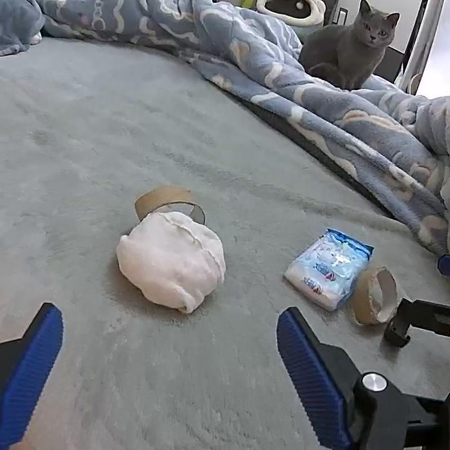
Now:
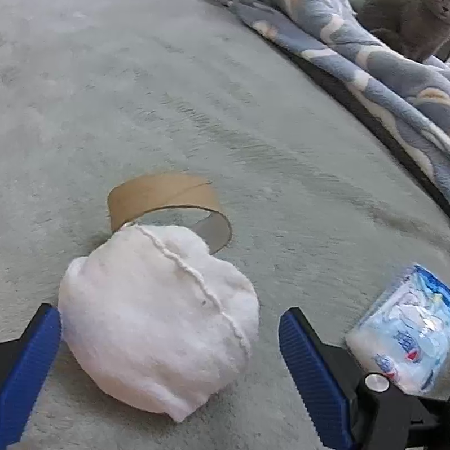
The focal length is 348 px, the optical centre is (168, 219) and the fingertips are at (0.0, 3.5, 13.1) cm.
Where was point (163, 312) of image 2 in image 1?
[174, 248]
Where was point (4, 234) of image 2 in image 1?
[74, 232]
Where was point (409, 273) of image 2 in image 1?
[324, 233]
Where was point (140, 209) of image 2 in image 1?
[154, 205]
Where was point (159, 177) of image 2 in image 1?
[161, 189]
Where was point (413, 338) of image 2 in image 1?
[328, 267]
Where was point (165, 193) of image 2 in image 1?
[166, 196]
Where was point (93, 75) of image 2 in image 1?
[103, 135]
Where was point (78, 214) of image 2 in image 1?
[116, 217]
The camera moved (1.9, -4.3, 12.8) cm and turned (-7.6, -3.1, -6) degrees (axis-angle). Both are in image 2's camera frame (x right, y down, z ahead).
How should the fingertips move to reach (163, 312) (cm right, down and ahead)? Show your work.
Match in image 1: (174, 248)
Lens distortion: small
Corrected for the turn = (174, 248) rotated by (7.6, 3.1, 6) degrees = (192, 203)
Disparity in y = 203 − 312 = -109 px
Pixels from centre = 203 − 219 = -16 px
Depth = (focal length × move down − pixels from centre × move ahead) ÷ disparity = (348 × (-4.3) − (-16) × 12.8) ÷ (-109) = (-1496.4 − (-204.8)) ÷ (-109) = -1291.6 ÷ (-109) = 11.8 cm
Right of the camera = (x − centre x) × depth ÷ focal length = (163 − 168) × 11.8 ÷ 348 = -0.2 cm
Down from the camera = (y − centre y) × depth ÷ focal length = (312 − 219) × 11.8 ÷ 348 = 3.2 cm
Offset = (right, down, depth) − fingertips = (-0.2, 3.2, 11.8) − (0.0, 3.5, 13.1) = (-0.2, -0.3, -1.3) cm
Would the fingertips close on that exact spot? yes
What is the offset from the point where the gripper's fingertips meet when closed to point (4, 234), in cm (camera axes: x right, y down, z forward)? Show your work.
Match in image 1: (74, 232)
Lens distortion: too large to triangulate
Depth ≈ 16.4 cm
Right of the camera ≈ -8.4 cm
Down from the camera ≈ 0.8 cm
Offset = (right, down, depth) − fingertips = (-8.4, 0.8, 16.4) − (0.0, 3.5, 13.1) = (-8.4, -2.7, 3.3) cm
Would the fingertips close on that exact spot? no
